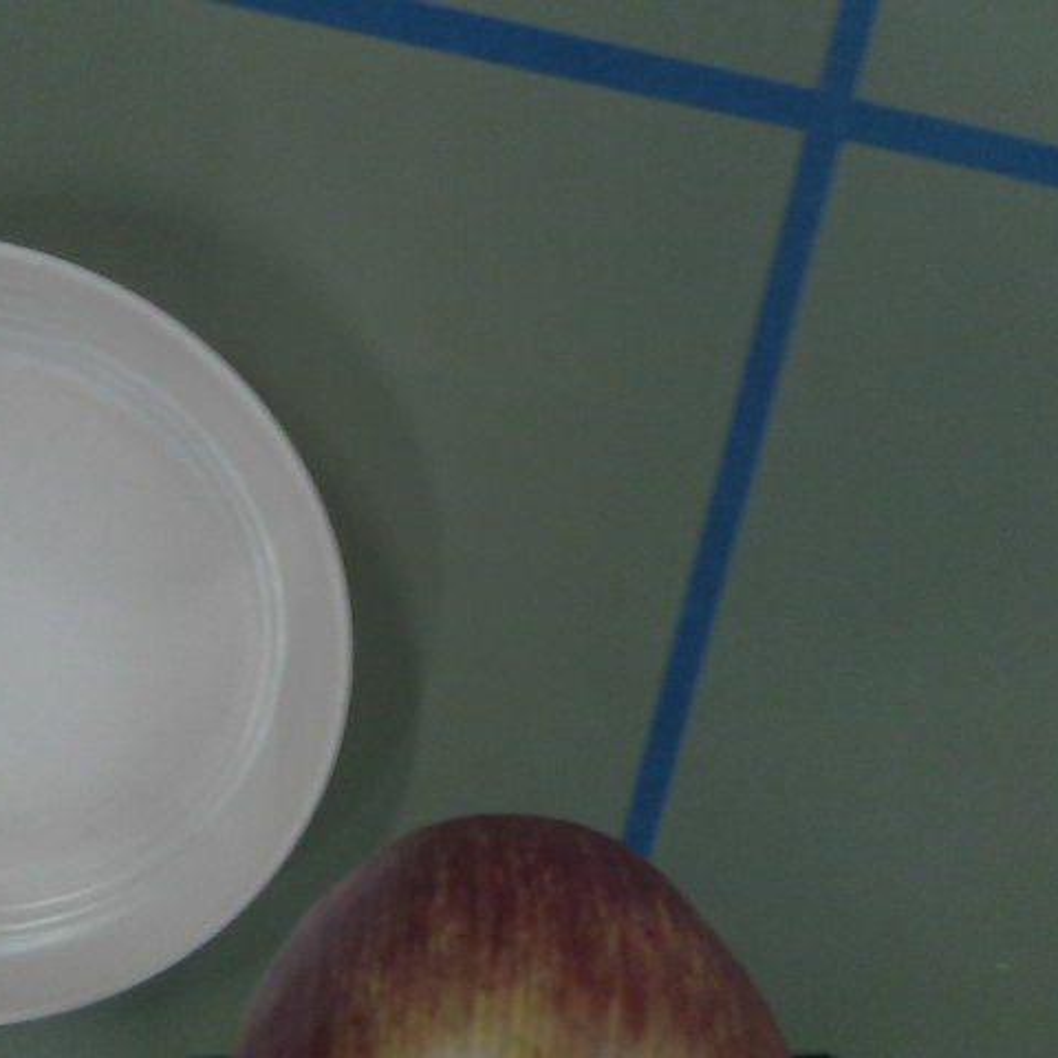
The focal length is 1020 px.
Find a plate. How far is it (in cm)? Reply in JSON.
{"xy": [38, 673], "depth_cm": 26.0}
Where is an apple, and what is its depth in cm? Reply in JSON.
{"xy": [499, 935], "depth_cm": 12.9}
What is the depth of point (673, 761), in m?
0.283
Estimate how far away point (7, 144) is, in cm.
23.7
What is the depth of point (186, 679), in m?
0.262
